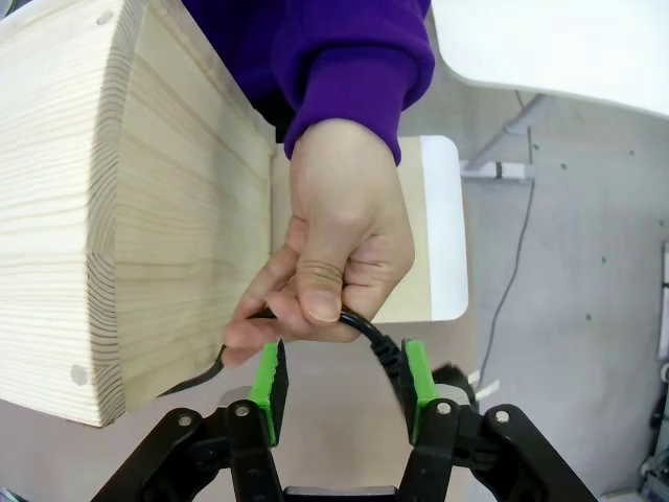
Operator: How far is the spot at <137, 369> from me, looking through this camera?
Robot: 139 mm
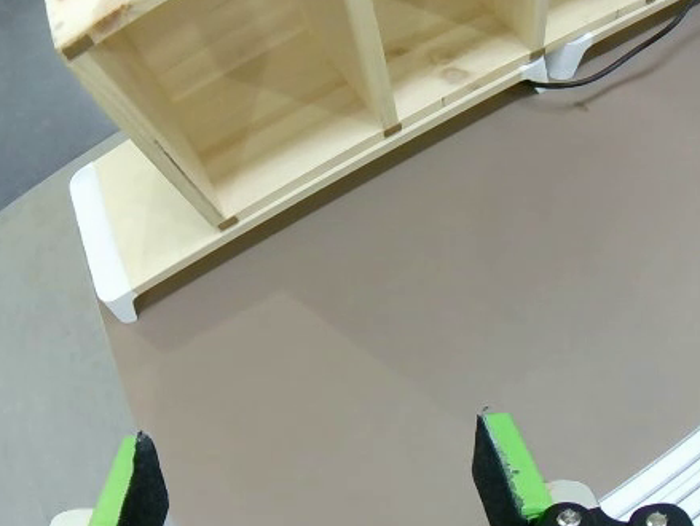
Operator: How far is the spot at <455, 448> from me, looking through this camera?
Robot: 506 mm
